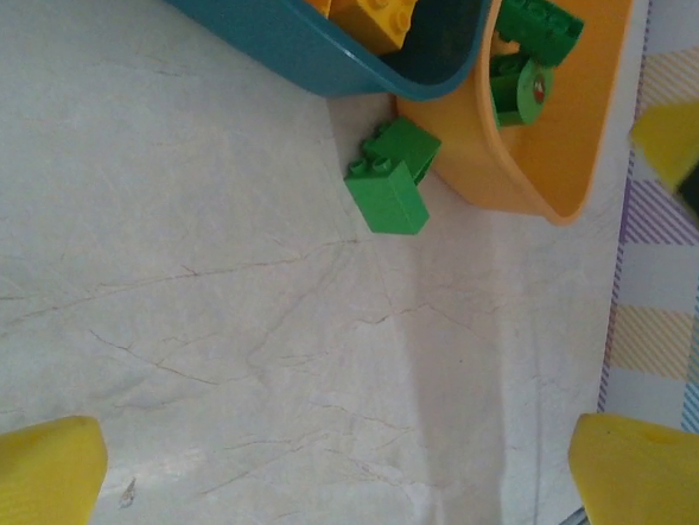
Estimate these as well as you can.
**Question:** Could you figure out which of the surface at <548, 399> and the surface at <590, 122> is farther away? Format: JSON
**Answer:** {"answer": "surface at <548, 399>"}

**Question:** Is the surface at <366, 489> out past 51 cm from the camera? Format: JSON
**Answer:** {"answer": false}

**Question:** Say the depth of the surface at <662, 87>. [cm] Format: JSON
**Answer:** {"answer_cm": 65.2}

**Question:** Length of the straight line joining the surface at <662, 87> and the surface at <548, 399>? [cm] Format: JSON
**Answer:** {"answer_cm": 47.4}

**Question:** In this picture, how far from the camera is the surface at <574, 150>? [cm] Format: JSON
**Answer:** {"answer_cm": 34.1}

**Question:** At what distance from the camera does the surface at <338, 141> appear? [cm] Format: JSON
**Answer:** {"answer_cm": 24.5}

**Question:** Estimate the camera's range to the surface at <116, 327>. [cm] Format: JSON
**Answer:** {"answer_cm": 17.3}

